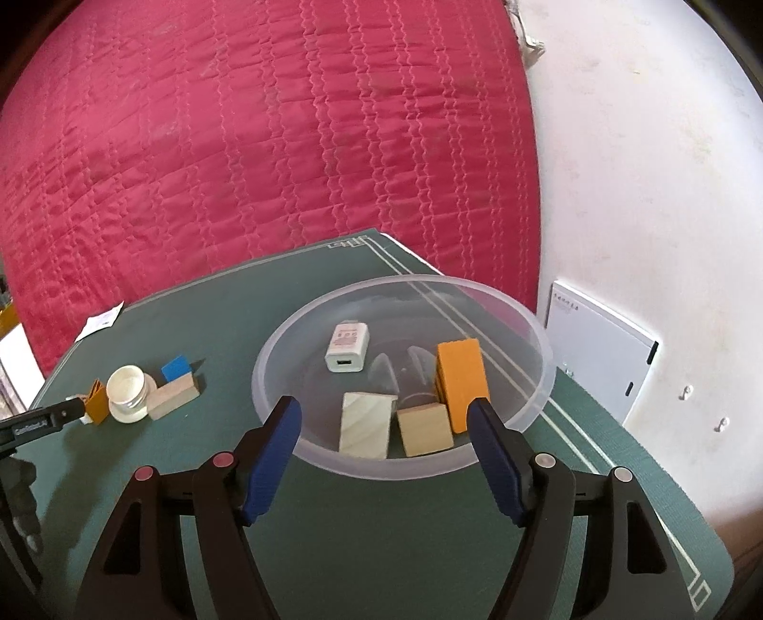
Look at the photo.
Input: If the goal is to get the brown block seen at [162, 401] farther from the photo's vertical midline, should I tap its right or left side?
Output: right
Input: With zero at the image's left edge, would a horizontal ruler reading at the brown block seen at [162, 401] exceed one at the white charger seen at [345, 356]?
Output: no
